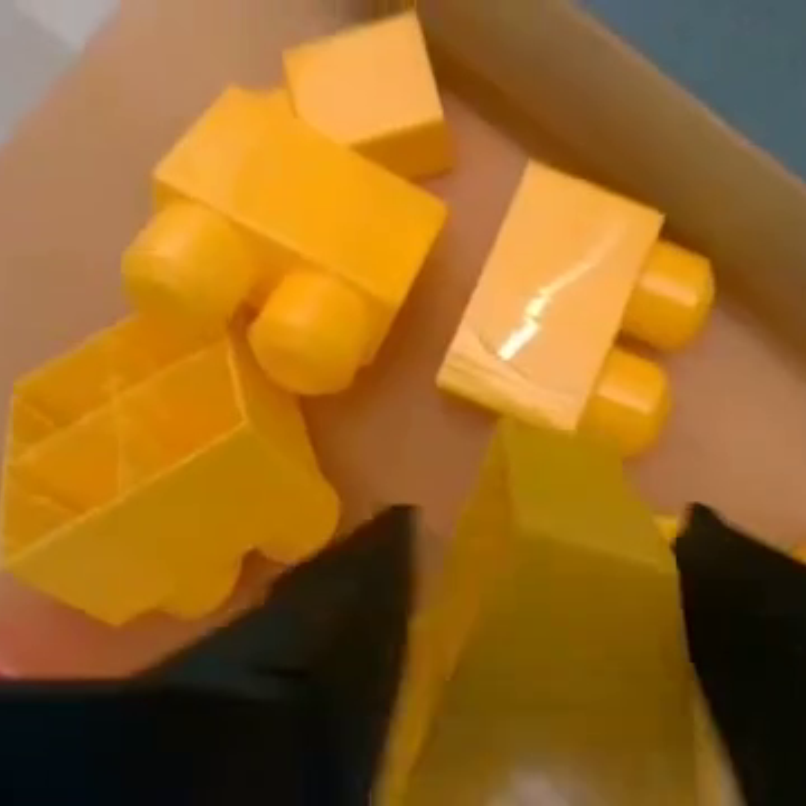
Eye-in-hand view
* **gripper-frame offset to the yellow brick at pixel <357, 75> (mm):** 45 left, then 72 up, then 127 forward
